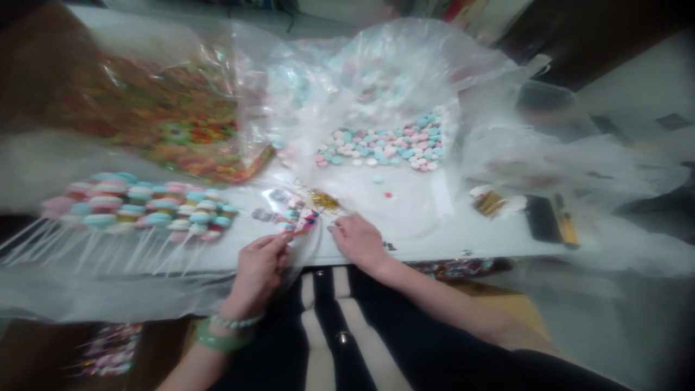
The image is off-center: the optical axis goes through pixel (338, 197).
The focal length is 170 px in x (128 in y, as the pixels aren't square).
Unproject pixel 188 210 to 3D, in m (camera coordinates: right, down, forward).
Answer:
(-0.266, 0.031, 0.307)

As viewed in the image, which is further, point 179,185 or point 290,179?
point 290,179

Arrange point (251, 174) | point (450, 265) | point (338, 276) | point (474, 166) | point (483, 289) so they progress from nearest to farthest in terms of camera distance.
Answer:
1. point (338, 276)
2. point (251, 174)
3. point (474, 166)
4. point (450, 265)
5. point (483, 289)

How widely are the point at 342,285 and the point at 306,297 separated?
0.062 m

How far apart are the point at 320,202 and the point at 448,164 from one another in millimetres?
380

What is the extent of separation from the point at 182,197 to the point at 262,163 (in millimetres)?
181

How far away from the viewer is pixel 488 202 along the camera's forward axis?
45.1cm

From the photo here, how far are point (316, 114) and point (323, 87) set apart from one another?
74mm

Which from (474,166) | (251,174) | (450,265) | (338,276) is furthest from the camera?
(450,265)

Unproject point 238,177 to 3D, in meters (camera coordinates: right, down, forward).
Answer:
(-0.220, -0.060, 0.385)

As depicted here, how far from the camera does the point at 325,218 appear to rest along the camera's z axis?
1.273ft

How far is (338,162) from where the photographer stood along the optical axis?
45.2cm

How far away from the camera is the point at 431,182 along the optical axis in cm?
46.3

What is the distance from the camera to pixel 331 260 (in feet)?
1.178

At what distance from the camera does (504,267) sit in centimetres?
64.9

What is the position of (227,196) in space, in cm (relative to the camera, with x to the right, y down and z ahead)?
(-24.4, -0.4, 38.2)

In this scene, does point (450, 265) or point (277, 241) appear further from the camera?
point (450, 265)

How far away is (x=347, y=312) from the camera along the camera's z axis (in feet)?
0.723

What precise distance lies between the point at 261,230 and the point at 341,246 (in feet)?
0.586

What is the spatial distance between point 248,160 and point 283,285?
1.088ft

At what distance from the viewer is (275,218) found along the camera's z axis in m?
0.374

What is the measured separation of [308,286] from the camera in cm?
30.3
